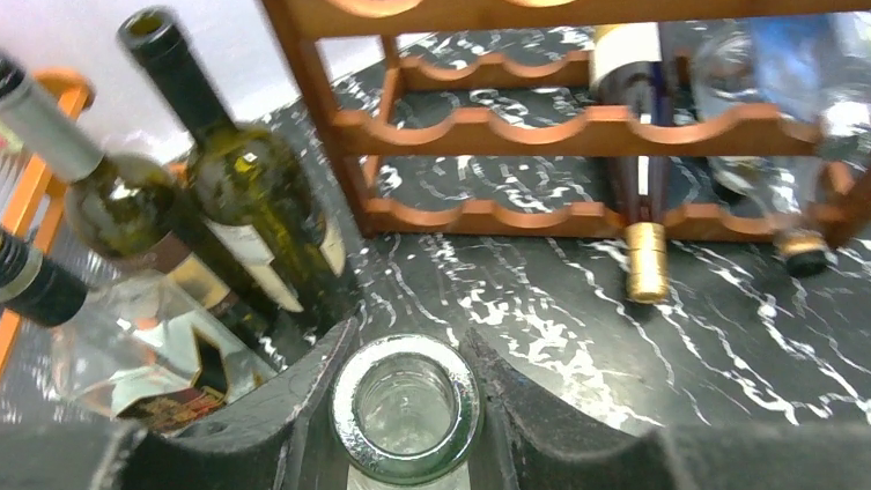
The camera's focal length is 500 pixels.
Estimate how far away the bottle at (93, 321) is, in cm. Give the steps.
Physical size: about 6.4 cm
Edges: (52, 368), (136, 273)
Size in pixels = sqrt((136 - 52)^2 + (368 - 273)^2) = 127 px
Depth = focal length * physical size / size in pixels = 500 * 6.4 / 127 = 25.2 cm
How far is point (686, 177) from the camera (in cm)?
48.6
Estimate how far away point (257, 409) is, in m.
0.081
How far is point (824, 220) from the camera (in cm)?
39.9
